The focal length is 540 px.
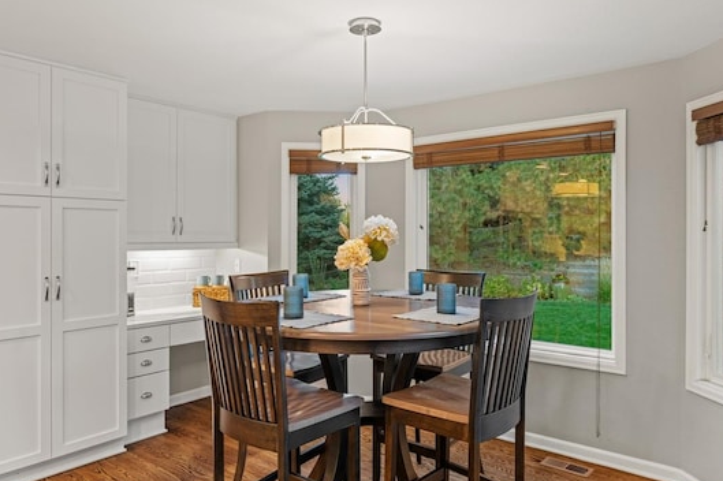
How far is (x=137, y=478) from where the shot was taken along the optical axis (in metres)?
3.13

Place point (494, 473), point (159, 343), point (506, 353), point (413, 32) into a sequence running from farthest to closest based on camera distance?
point (159, 343) > point (494, 473) > point (413, 32) > point (506, 353)

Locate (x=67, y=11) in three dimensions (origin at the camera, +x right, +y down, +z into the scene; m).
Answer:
(-1.33, -1.04, 2.49)

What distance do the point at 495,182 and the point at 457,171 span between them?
0.33 m

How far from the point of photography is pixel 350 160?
2832mm

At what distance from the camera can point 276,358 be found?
1.94 metres

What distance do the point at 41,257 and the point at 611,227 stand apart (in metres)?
3.40

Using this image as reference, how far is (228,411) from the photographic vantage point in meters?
2.17

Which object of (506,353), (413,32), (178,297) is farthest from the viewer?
(178,297)

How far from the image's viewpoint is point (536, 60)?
311 centimetres

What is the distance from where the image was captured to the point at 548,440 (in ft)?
11.6

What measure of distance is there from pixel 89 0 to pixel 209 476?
2.55m

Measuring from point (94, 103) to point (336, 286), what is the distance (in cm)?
229

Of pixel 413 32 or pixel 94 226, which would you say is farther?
pixel 94 226

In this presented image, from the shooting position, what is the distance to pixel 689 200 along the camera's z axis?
9.76ft

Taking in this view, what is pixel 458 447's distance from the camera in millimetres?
3597

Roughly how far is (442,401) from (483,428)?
0.67 ft

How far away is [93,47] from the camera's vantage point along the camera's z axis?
2.96 metres

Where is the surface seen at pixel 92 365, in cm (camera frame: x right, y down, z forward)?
(-165, 77, 336)

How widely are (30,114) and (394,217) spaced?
252 cm

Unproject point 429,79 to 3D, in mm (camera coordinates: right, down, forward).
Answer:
(443, -1040, 3520)

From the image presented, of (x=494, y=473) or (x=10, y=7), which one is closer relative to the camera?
(x=10, y=7)
